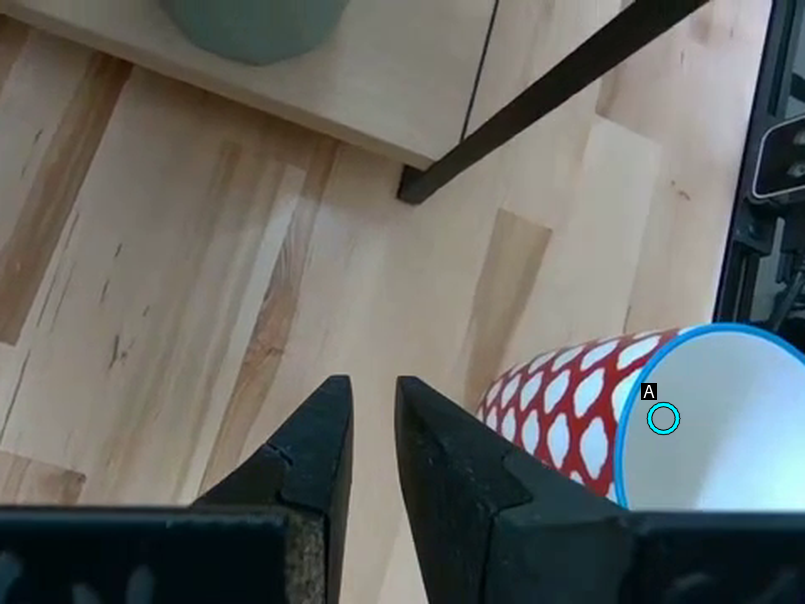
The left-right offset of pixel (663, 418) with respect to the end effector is 4.6 inches to the right.
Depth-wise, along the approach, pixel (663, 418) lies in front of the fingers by 3.3 inches.
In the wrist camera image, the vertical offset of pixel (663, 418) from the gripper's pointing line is 2.2 inches down.
